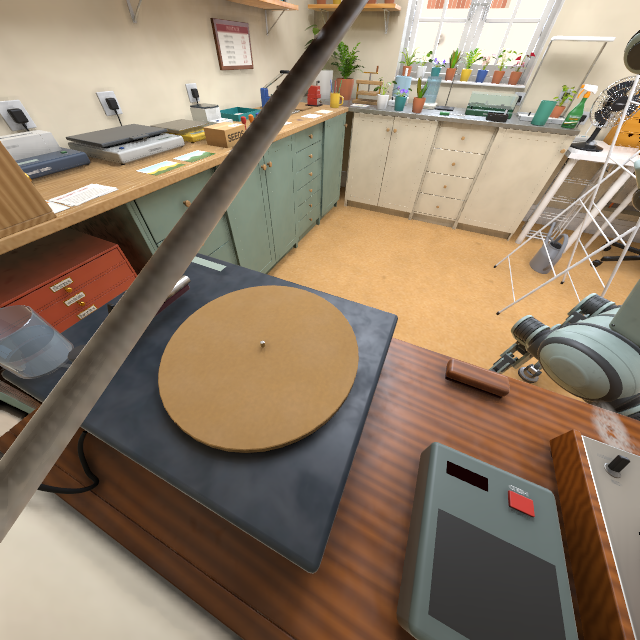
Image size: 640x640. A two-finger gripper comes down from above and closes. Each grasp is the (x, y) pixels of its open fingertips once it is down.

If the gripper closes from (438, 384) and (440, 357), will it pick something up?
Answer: No

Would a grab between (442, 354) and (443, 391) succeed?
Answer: No

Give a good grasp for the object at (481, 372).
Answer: [[471, 362], [475, 400]]

